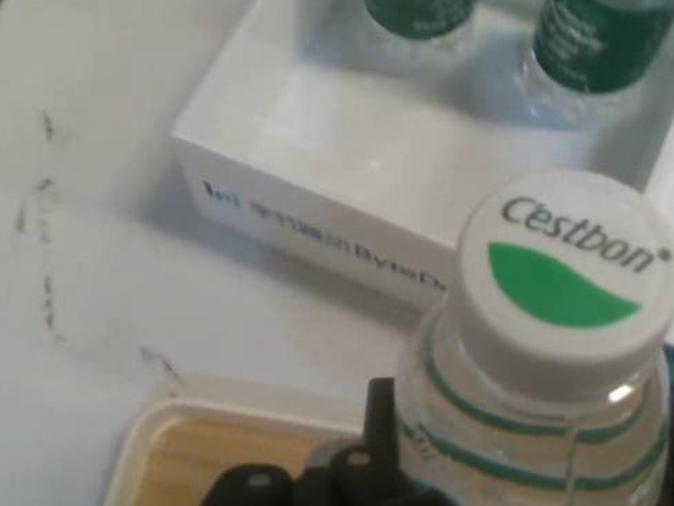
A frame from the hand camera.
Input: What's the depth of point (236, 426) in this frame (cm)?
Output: ~37.9 centimetres
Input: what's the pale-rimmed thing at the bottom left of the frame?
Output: tray with a wood-coloured inside
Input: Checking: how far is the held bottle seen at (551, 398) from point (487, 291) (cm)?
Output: ~2.0 centimetres
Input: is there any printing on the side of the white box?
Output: Yes, there's printing along its side.
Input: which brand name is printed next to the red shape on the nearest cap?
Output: Cestbon, but the shape is green
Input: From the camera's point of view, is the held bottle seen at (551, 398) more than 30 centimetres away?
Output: no
